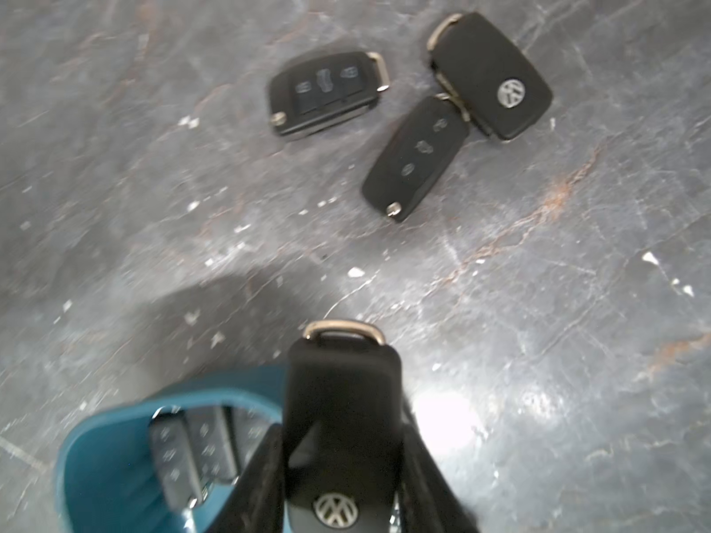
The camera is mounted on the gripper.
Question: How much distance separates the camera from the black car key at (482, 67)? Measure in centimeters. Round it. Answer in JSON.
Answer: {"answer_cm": 15}

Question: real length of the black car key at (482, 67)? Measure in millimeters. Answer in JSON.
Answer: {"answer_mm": 70}

